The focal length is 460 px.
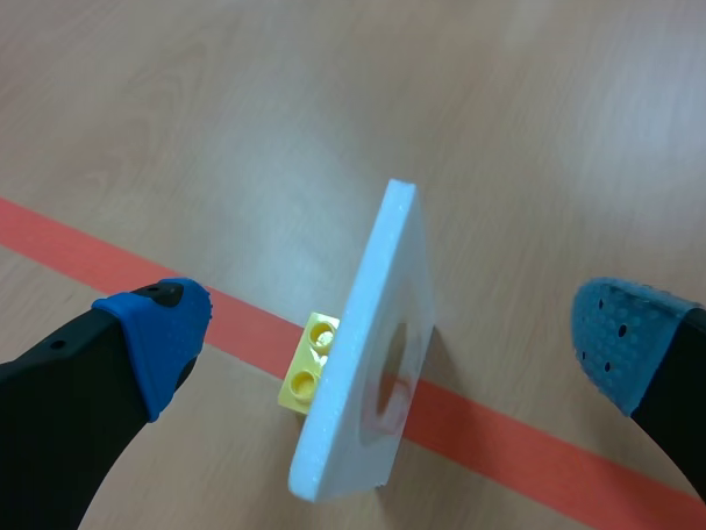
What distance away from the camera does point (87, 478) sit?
76 millimetres

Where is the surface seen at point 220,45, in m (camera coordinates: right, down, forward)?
(-0.073, -0.121, 0.255)

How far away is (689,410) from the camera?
7.7 cm

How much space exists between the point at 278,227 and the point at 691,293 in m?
0.156

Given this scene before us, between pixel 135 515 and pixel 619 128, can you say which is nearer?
pixel 135 515

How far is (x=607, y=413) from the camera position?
0.472ft

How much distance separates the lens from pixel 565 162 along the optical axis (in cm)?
18.6

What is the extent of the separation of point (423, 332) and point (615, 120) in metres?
0.128

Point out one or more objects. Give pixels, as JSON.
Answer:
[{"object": "card", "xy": [368, 360]}]

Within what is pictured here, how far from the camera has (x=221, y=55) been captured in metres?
0.251

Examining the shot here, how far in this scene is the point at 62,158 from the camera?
9.36 inches

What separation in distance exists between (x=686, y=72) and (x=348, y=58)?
0.152 m

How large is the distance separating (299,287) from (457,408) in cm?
7.5

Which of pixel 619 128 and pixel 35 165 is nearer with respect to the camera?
pixel 619 128

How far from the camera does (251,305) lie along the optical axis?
0.597 feet

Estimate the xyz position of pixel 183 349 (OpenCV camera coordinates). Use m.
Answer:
(-0.039, 0.019, 0.103)

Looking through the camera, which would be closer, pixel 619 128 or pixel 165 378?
pixel 165 378

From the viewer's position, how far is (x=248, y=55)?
0.812 ft
